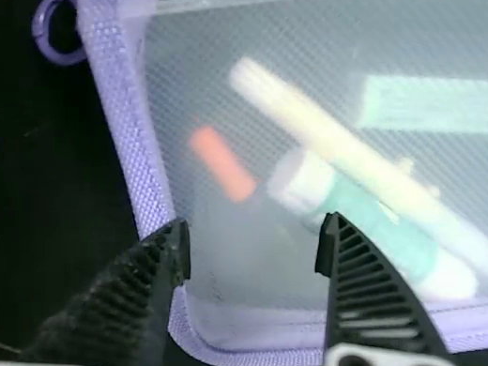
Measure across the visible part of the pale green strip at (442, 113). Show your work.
Real size ≈ 1.8 cm
Opposite edges: (441, 132), (444, 78)
Size in pixels = sqrt((444 - 441)^2 + (132 - 78)^2) = 54 px
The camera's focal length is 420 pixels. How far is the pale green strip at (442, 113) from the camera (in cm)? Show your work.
Distance from the camera = focal length * real size / size in pixels = 420 * 1.8 / 54 = 14.0 cm
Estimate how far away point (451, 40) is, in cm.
13.6
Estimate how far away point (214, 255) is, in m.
0.159
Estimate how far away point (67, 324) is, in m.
0.089
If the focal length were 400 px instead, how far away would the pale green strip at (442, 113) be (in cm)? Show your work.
Distance from the camera = focal length * real size / size in pixels = 400 * 1.8 / 54 = 13.3 cm
